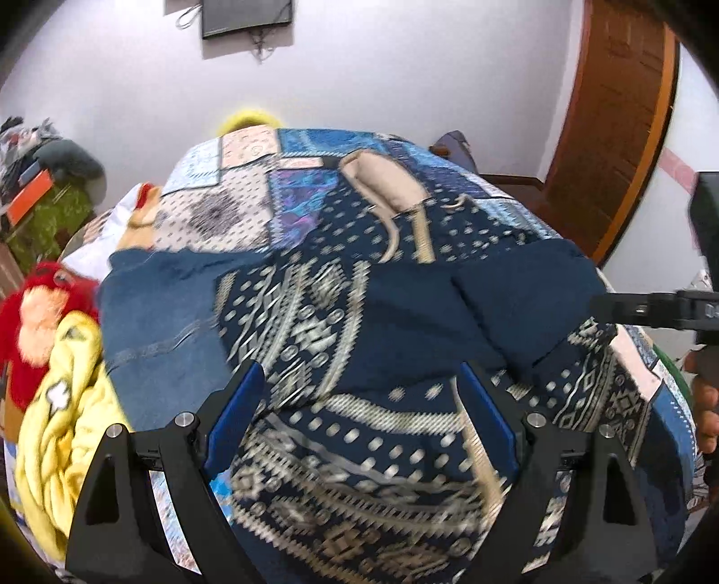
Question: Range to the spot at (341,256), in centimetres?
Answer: approximately 30.0 centimeters

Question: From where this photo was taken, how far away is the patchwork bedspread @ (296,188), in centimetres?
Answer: approximately 46.6 centimeters

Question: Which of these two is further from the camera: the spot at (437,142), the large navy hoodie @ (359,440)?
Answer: the spot at (437,142)

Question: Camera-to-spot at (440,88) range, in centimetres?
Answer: approximately 113.5 centimeters

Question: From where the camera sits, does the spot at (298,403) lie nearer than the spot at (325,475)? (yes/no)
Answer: no

